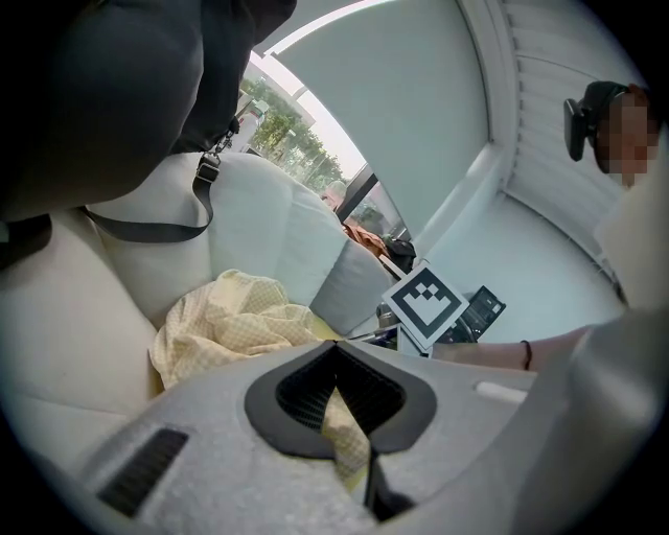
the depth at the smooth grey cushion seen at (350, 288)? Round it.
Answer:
Close to 47 centimeters.
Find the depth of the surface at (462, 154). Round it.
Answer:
I'd say 113 centimeters.
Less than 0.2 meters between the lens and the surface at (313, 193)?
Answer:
Nope
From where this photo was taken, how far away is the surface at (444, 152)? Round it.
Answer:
Estimated at 101 centimeters.
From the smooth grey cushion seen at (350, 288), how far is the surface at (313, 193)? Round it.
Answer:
Roughly 33 centimeters in a straight line.
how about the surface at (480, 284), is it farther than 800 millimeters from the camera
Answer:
Yep
